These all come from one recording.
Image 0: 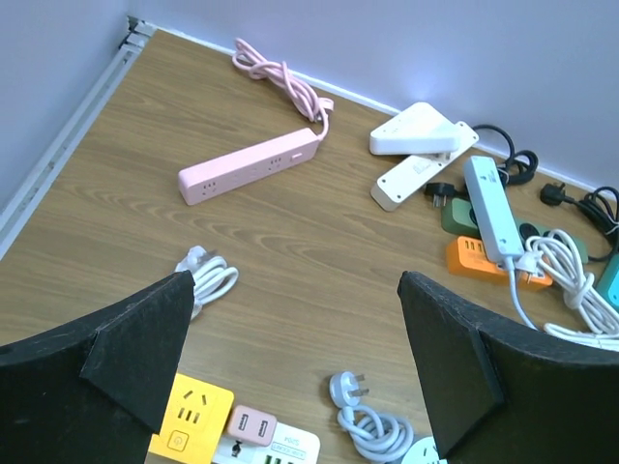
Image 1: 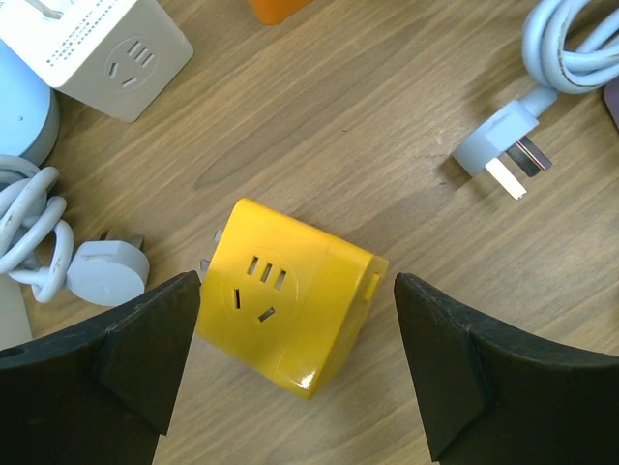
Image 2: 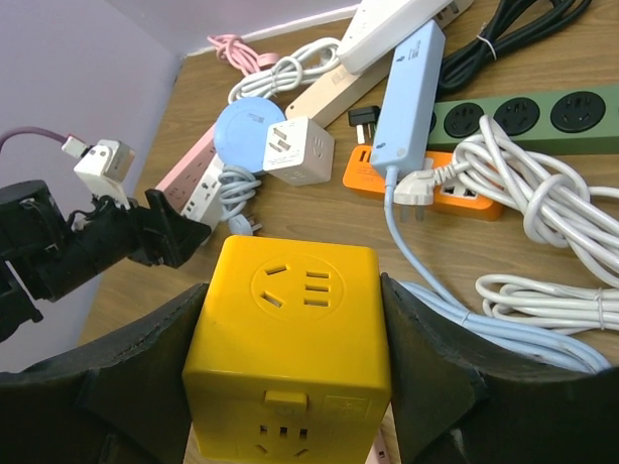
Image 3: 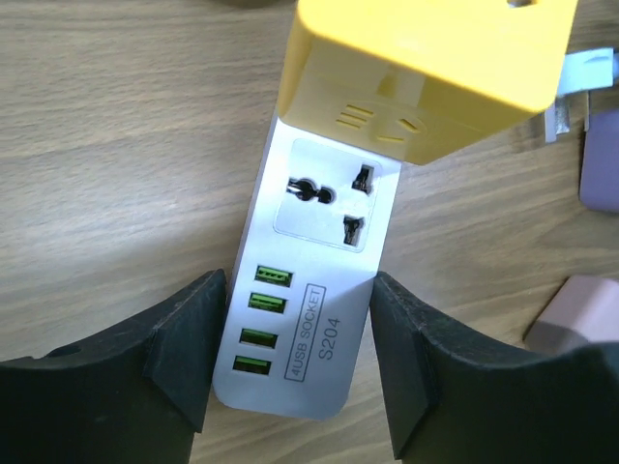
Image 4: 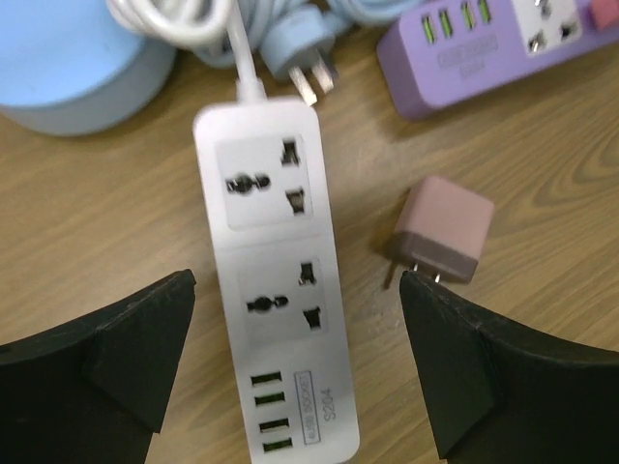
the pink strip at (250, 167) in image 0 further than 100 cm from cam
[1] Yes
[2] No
2

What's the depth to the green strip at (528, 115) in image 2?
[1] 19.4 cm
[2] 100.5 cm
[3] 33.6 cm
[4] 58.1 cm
3

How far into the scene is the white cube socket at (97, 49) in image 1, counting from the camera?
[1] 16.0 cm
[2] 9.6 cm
1

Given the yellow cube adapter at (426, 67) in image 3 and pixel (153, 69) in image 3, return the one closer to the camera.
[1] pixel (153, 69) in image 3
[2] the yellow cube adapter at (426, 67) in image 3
2

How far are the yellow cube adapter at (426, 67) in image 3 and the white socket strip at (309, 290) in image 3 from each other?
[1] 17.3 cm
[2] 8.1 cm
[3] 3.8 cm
2

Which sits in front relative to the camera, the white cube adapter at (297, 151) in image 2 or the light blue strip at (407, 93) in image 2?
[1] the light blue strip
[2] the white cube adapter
1

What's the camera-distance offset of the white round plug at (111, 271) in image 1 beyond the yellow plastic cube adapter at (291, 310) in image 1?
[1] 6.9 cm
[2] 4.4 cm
2

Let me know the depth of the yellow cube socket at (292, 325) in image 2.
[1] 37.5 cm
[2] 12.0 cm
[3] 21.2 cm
2

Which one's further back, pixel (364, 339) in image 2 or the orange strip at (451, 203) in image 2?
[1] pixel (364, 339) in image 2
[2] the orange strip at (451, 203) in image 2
2

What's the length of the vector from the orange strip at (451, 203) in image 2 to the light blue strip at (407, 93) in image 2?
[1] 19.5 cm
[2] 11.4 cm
2

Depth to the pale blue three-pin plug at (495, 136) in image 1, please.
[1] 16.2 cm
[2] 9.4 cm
1

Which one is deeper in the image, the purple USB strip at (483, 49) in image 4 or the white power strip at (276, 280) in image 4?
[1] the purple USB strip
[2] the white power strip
1

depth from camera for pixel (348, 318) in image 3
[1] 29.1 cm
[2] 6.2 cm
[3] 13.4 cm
3

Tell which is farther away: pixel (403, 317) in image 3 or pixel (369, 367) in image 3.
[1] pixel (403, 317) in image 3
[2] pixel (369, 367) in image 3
2

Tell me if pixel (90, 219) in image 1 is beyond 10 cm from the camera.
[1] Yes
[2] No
1

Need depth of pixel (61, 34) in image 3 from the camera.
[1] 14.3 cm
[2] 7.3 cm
1

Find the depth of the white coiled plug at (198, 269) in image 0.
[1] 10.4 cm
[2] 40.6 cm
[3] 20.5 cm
2

